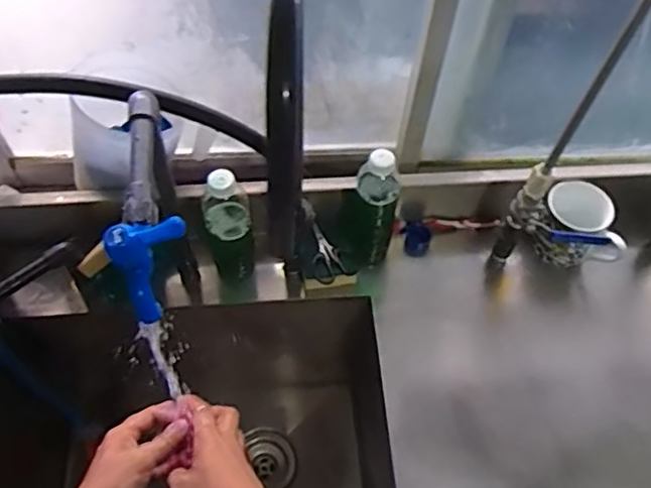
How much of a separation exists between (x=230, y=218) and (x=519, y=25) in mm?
446

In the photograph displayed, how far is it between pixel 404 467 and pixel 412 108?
0.50 metres

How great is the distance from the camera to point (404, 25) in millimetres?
819

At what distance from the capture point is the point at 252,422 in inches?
44.46

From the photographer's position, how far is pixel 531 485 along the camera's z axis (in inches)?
31.23

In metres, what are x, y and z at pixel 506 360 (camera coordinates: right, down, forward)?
(0.248, 0.159, 0.871)

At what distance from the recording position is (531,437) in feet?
2.69

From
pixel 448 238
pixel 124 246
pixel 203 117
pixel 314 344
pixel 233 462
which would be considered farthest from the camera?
pixel 314 344

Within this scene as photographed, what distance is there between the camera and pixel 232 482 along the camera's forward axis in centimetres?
58.2

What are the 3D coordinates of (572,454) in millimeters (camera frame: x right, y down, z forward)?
(316, 268, 813)

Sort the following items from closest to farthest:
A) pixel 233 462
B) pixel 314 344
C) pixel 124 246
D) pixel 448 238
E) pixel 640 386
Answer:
pixel 124 246, pixel 233 462, pixel 640 386, pixel 448 238, pixel 314 344

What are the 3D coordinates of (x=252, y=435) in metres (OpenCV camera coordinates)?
(-0.130, 0.340, 1.134)

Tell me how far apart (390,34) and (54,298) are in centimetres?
58.4

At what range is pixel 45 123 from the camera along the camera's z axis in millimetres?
914

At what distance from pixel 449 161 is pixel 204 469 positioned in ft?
1.99

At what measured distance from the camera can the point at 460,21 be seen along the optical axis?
0.81 metres

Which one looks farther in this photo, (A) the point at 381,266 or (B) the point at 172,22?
(A) the point at 381,266

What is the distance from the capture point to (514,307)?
3.026 feet

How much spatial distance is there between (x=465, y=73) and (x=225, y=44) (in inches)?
12.87

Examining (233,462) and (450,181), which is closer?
(233,462)

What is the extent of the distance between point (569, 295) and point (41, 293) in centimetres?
75.2

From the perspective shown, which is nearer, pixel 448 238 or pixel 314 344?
pixel 448 238

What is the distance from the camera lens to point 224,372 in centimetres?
112.6
